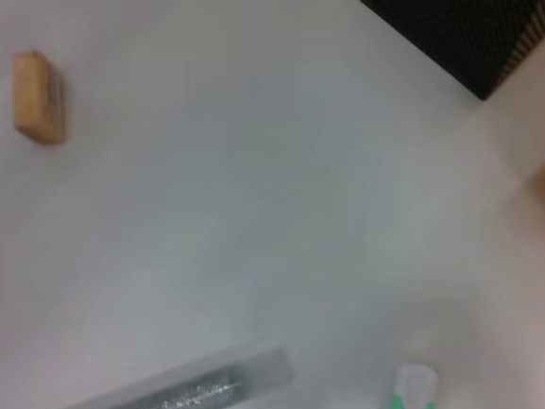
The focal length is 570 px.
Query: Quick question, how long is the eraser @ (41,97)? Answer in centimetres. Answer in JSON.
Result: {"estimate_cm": 3.6}
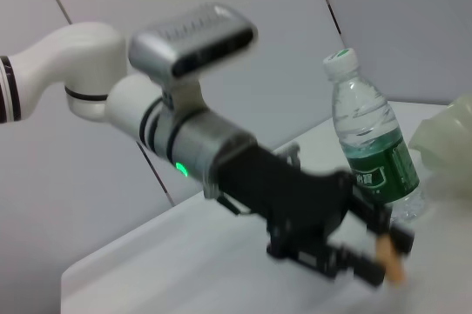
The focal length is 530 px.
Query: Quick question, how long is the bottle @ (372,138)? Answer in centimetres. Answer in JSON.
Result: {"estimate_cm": 17.9}
